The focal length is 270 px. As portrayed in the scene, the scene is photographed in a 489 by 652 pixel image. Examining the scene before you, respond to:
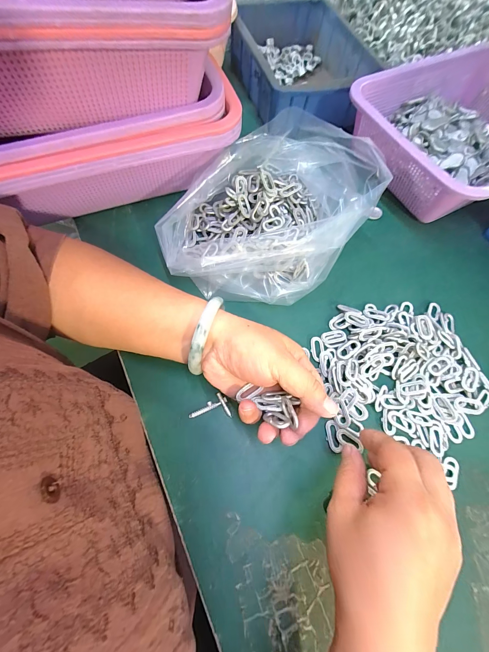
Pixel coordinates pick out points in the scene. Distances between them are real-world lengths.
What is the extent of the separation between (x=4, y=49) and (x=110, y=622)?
0.33 meters

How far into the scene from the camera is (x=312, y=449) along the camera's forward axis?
253 mm

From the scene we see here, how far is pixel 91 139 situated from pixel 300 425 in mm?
309

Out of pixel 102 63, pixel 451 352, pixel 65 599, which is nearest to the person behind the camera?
pixel 65 599

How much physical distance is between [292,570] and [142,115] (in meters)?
0.41

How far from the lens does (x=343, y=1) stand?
564 mm

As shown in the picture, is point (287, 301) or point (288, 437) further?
point (287, 301)

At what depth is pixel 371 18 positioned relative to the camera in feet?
1.76

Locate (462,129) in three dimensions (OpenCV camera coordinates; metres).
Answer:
(0.286, -0.260, 0.351)

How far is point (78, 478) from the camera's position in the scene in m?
0.17

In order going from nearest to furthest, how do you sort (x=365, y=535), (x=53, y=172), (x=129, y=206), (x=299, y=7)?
(x=365, y=535), (x=53, y=172), (x=129, y=206), (x=299, y=7)

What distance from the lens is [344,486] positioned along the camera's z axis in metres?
0.20

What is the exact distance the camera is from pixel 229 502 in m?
0.23

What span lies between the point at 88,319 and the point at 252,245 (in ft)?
0.58

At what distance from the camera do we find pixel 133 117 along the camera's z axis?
0.24 meters

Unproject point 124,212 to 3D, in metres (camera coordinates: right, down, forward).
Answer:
(-0.153, -0.145, 0.334)

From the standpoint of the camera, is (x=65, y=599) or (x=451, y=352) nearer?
(x=65, y=599)

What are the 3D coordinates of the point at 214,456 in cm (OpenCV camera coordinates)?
(-2.7, 11.6, 24.7)

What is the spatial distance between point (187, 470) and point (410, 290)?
1.019ft

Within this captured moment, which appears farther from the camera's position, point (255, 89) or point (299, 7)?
point (299, 7)

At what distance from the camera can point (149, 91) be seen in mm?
228

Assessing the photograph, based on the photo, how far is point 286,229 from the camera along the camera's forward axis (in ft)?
0.98

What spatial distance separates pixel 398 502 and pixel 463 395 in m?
0.17
